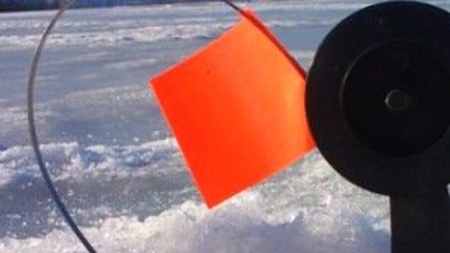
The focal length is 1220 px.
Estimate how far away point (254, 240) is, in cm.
66.8
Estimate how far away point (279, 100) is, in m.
0.52
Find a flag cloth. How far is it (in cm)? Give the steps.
Pixel: (236, 109)
Edges: (222, 201), (247, 11)
Span in the image = √((247 − 222)² + (201 − 11)²) = 192 px
Actual span ≈ 8.2 cm
Depth = focal length × actual span ÷ span in the image = 1220 × 8.2 ÷ 192 = 52.1 cm
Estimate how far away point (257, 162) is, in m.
0.52
